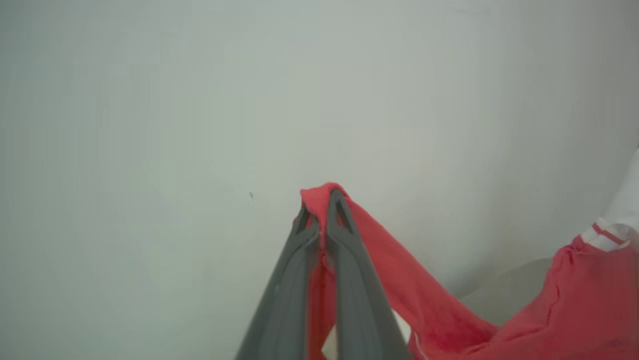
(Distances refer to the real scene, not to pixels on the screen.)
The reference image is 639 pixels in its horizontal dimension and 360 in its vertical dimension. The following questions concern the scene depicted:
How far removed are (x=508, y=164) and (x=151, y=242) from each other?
2.562ft

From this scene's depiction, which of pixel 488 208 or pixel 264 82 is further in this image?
pixel 488 208

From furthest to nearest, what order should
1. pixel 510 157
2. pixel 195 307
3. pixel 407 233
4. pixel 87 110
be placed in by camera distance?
pixel 510 157 > pixel 407 233 > pixel 195 307 > pixel 87 110

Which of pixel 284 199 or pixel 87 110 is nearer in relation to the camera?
pixel 87 110

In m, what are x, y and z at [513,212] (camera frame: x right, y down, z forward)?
(0.549, 0.061, 0.668)

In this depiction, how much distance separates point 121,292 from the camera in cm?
33.4

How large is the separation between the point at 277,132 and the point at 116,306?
34.7 centimetres

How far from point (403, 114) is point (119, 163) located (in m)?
0.442

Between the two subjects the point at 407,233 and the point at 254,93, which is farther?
the point at 407,233

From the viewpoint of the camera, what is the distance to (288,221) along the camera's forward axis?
1.339 ft

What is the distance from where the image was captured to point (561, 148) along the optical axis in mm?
707

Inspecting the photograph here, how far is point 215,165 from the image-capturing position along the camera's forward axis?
1.122 feet

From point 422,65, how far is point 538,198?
0.610 meters

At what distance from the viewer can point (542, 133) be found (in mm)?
646

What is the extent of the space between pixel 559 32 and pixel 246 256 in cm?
84.4

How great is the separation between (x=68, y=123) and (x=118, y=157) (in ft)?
0.205

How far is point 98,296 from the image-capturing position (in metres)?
0.323

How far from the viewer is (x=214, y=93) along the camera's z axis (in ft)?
1.045

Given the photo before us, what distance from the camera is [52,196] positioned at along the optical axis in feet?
0.910

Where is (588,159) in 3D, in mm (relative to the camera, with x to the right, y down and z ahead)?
(929, -109, 784)

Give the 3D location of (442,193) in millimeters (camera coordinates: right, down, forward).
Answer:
(273, 6, 534)

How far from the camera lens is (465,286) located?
665mm

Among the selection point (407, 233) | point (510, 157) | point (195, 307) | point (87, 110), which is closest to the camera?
point (87, 110)
